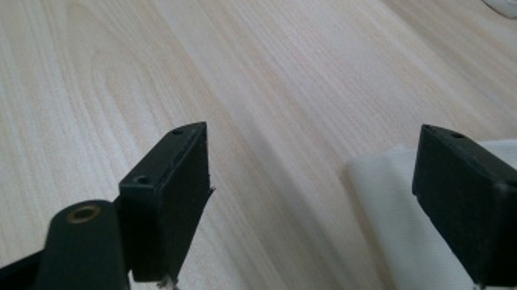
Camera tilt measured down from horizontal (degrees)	72
